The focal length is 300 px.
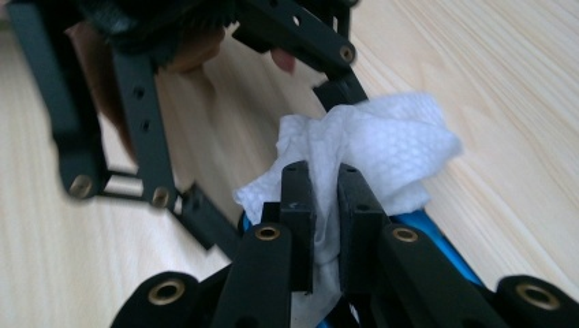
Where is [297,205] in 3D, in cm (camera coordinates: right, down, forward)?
(0.2, 1.0, 6.8)

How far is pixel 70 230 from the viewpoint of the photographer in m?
0.140

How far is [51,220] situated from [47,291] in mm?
33

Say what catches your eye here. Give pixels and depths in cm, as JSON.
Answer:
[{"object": "white wipe", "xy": [381, 155], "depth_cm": 8.6}]

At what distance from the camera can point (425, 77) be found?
173mm

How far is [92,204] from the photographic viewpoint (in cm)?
14.5

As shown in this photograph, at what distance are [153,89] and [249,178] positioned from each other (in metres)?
0.069

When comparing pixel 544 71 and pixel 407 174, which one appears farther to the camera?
pixel 544 71

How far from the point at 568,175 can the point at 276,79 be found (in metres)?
0.157

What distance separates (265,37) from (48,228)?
0.441 feet

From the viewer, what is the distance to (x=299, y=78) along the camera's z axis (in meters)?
0.174

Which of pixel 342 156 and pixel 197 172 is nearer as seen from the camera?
pixel 342 156

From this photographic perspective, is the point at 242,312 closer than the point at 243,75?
Yes

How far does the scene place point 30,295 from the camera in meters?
0.128

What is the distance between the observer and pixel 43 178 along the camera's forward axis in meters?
0.151

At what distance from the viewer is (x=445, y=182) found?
0.475ft

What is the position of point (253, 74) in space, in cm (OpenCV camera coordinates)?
(-2.1, -5.3, 17.7)

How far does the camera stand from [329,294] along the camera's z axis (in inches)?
3.17
